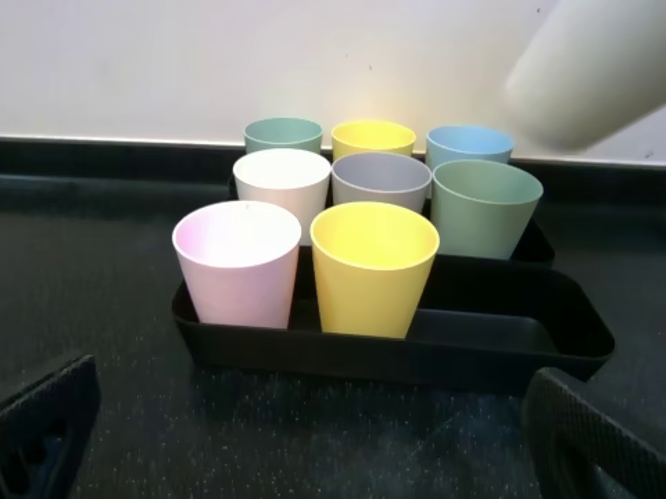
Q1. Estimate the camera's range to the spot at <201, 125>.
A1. ~55.9 centimetres.

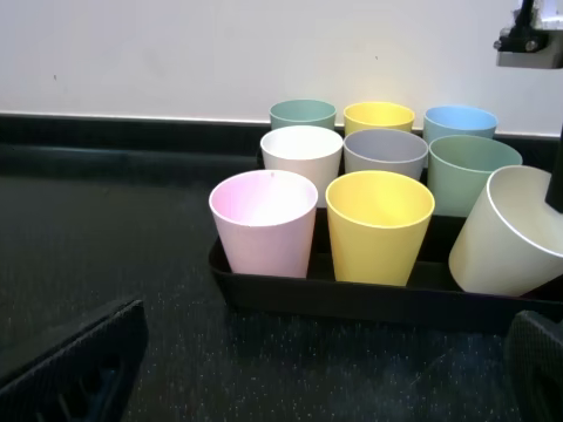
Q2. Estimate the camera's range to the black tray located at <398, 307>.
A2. ~28.3 centimetres.

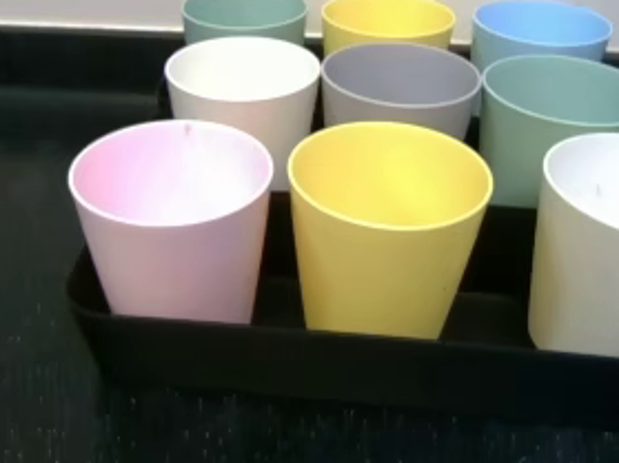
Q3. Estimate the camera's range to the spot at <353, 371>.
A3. ~29.8 centimetres.

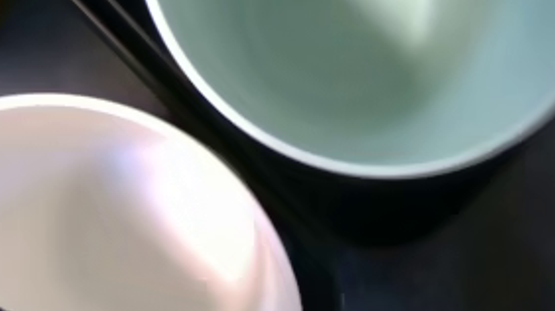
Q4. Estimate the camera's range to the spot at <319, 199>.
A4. ~18.2 centimetres.

